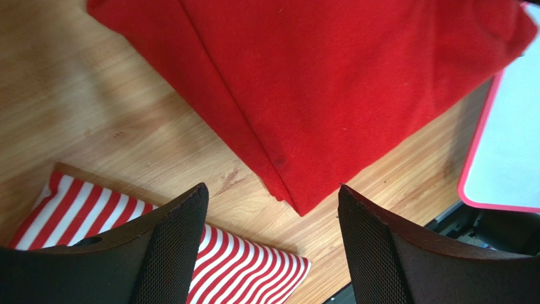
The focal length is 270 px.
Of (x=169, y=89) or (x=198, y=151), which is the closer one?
(x=169, y=89)

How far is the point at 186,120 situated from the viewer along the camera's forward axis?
0.157 m

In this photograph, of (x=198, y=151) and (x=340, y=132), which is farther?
(x=340, y=132)

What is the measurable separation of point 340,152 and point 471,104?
0.175m

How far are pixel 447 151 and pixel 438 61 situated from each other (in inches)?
5.14

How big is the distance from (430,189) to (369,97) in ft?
0.581

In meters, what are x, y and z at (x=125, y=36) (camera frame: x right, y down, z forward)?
(-0.070, -0.056, 0.127)

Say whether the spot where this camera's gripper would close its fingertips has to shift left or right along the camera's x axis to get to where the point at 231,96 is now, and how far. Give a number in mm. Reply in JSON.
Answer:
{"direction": "left", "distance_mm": 23}

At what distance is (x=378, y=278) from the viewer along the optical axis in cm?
9.2

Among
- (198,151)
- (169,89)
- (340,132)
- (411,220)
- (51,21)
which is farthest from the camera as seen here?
(411,220)

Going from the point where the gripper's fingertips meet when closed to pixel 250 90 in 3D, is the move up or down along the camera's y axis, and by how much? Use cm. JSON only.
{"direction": "up", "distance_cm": 5.5}

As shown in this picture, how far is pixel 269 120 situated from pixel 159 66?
0.067m

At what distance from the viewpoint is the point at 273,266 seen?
21.5 cm

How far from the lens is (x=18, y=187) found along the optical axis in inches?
5.29

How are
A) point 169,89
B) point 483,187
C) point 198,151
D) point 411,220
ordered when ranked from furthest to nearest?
point 411,220 > point 483,187 > point 198,151 > point 169,89

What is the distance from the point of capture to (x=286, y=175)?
188 mm

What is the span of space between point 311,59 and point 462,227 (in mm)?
331

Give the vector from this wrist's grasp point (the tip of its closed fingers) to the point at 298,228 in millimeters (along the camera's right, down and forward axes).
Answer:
(22, 46, 87)

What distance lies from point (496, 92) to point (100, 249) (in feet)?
0.978

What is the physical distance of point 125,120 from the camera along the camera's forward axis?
143 mm

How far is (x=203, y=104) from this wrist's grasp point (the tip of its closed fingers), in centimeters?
6.0

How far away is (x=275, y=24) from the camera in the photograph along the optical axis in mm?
145

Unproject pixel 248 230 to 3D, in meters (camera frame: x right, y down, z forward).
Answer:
(-0.020, 0.059, 0.212)

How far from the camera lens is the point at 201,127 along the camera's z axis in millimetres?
163

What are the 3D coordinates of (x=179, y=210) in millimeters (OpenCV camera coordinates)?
(-37, 21, 105)

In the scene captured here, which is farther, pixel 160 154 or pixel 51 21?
pixel 160 154

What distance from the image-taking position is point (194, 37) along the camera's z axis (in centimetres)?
13.3
